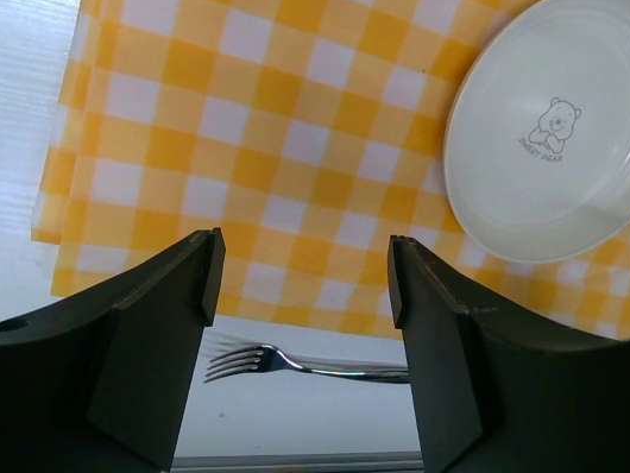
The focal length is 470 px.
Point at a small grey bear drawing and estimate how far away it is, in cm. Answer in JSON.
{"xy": [552, 133], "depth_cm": 33.7}
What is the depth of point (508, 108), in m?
0.320
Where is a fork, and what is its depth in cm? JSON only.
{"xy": [262, 359], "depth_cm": 35.6}
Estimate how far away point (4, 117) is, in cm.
25.4
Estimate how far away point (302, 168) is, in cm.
30.0
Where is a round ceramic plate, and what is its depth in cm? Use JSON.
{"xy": [573, 111], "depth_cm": 33.4}
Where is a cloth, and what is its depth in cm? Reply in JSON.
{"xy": [271, 54], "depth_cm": 27.0}
